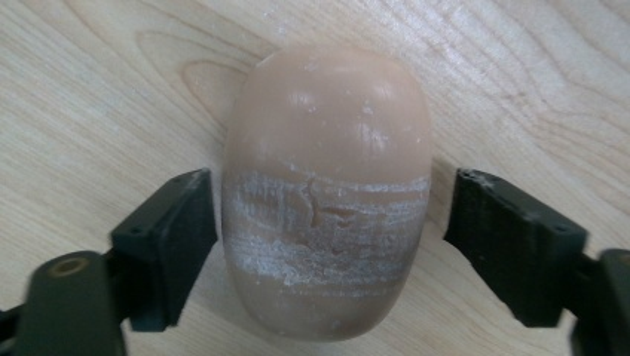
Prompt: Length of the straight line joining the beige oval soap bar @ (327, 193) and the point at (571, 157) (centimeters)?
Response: 8.3 cm.

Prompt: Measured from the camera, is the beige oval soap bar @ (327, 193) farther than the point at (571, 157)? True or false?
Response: False.

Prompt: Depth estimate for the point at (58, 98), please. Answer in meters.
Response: 0.101 m.

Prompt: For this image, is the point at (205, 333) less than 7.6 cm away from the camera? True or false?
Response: False.

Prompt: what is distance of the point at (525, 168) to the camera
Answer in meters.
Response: 0.103 m.

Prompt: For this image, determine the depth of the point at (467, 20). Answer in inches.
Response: 3.5 in.

